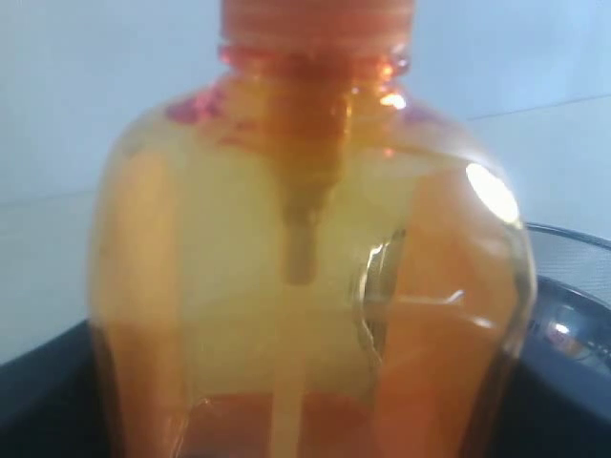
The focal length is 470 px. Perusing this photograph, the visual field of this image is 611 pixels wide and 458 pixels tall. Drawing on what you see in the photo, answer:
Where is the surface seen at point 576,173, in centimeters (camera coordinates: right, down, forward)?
(36.5, -4.6, 63.6)

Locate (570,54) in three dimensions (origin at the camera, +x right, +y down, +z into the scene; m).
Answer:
(0.523, -0.299, 0.929)

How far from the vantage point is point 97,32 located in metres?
0.453

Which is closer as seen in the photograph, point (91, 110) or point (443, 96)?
point (91, 110)

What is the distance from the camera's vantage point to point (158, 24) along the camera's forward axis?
0.481 metres

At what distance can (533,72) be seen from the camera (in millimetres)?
888

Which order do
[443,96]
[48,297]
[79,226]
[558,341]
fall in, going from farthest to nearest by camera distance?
[443,96], [79,226], [48,297], [558,341]

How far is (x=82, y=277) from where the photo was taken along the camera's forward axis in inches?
14.98

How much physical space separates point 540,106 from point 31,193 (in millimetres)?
907

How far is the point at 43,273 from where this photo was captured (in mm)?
382

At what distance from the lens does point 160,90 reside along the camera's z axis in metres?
0.513

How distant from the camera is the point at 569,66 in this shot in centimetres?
94.8

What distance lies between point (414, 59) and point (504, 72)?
0.232 meters

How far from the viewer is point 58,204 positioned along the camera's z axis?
488mm

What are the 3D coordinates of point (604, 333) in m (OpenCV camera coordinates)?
(0.169, 0.071, 0.266)

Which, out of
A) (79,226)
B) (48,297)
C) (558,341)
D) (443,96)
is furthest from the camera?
(443,96)

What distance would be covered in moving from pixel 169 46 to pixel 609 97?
995 mm

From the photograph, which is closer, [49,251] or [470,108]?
[49,251]

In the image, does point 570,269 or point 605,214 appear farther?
point 605,214

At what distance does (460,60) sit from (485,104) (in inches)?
5.02

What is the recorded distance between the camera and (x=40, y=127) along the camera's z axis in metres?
0.463

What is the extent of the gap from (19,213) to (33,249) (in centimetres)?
7.8

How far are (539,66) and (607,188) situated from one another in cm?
38.7
